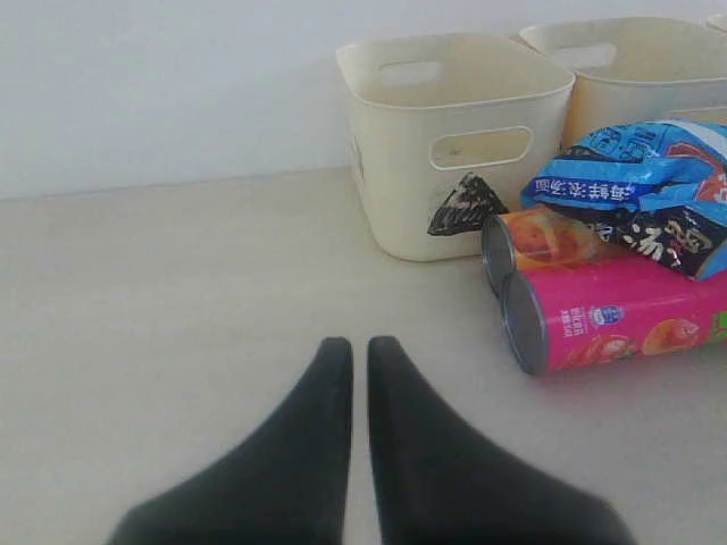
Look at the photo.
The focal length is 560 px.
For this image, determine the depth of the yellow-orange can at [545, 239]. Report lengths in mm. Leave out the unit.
403
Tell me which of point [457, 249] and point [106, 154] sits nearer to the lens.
point [457, 249]
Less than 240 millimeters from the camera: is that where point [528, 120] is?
nope
